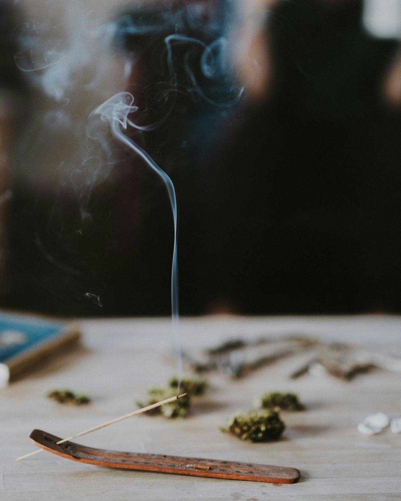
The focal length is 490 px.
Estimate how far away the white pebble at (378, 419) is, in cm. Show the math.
Edges: (364, 419), (389, 423)
Physical span ≈ 4.3 cm
Apparent span = √((389 - 364)² + (423 - 419)²) = 25 px
Depth = focal length · physical span / apparent span = 490 · 4.3 / 25 = 84.3 cm
